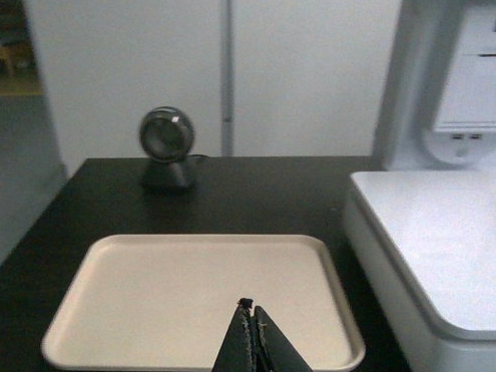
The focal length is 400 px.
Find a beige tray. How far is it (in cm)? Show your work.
Position in the image: (149, 301)
Edge pixels: (63, 300), (346, 305)
Size in the image = sqrt((346 - 63)^2 + (305 - 300)^2) = 283 px
Physical size: about 30.5 cm
Depth = focal length * physical size / size in the image = 400 * 30.5 / 283 = 43.1 cm
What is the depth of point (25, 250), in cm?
54.3
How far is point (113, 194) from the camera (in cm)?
67.7
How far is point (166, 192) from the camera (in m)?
0.678
